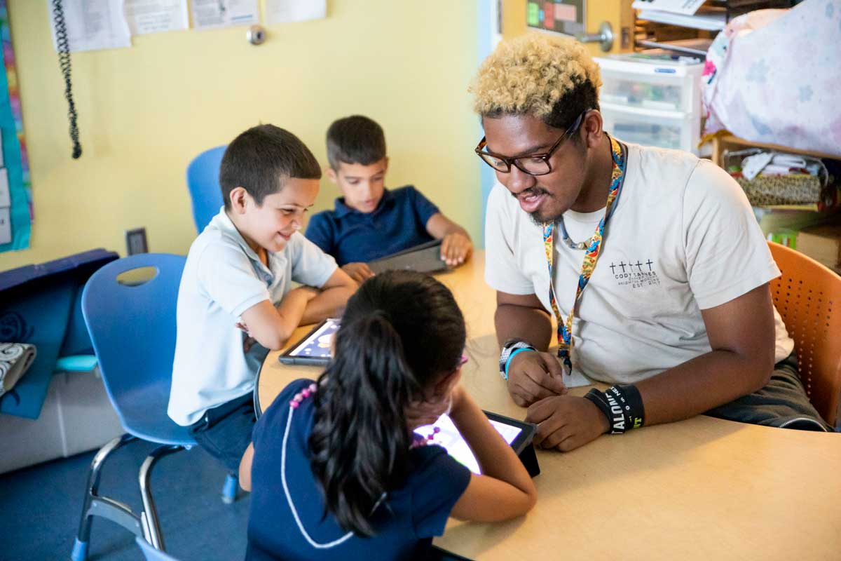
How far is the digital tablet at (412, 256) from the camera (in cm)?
226.7
